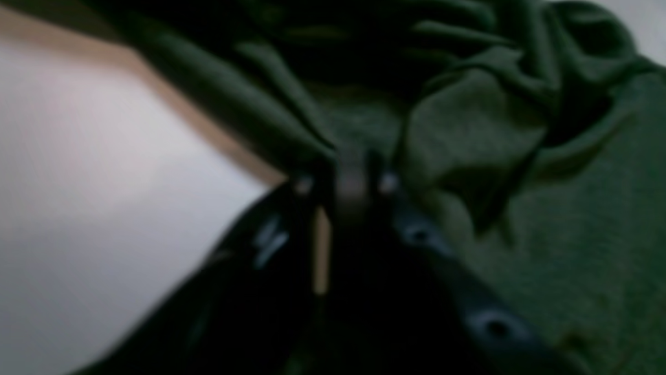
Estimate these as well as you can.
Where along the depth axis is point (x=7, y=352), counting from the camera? roughly 7.4 cm
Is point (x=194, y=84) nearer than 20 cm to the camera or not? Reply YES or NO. YES
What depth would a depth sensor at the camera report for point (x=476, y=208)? roughly 11.9 cm
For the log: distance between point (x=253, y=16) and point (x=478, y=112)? roughly 7.3 cm
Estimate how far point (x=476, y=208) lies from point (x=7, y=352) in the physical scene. roughly 12.4 cm
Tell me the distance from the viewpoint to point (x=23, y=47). roughly 10.0 cm
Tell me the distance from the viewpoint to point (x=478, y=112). roughly 11.8 cm
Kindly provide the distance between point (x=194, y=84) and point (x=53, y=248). roughly 5.4 cm
